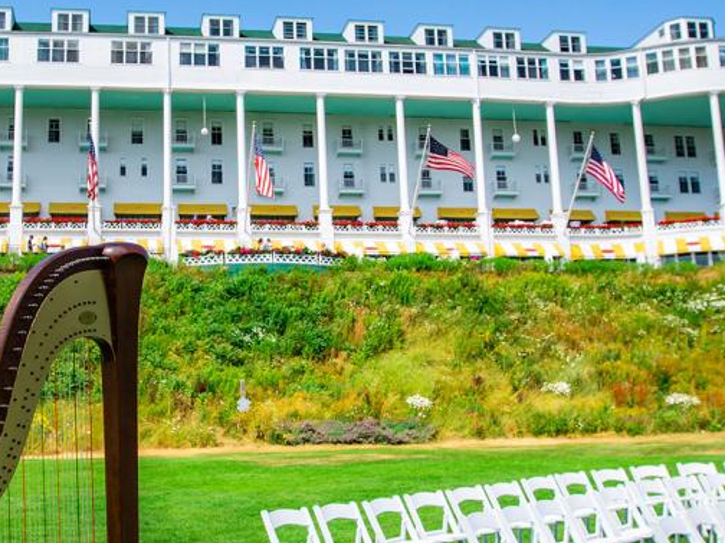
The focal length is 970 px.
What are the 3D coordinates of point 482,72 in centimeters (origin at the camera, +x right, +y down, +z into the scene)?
(585, -990, 4854)

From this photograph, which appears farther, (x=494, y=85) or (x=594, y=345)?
(x=494, y=85)

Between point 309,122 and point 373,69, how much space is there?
183 inches

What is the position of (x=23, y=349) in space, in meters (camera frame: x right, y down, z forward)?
(-1.10, 0.25, 3.06)

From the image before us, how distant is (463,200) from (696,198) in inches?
500

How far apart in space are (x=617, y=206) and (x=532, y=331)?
24.1m

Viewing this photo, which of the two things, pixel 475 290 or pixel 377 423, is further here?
pixel 475 290

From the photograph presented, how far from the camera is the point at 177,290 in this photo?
3177 cm

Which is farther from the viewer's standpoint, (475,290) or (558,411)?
(475,290)

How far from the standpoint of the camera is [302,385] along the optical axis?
84.4ft

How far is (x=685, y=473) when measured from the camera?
12355mm

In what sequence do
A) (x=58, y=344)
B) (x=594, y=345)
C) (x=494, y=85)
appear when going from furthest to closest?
1. (x=494, y=85)
2. (x=594, y=345)
3. (x=58, y=344)

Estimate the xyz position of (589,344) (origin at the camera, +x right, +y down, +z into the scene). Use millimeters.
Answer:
(6674, 2153, 29597)

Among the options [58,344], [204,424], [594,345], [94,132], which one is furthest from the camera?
[94,132]

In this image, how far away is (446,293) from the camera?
1300 inches

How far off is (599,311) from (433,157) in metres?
8.46

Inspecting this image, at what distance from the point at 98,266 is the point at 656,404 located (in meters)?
23.5

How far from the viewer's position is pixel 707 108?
50585 millimetres

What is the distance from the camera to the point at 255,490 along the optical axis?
49.5 feet

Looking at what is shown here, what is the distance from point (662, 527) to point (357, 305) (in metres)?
23.7

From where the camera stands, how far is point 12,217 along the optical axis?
127 ft

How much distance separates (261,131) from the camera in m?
48.1

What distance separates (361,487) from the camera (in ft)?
49.1
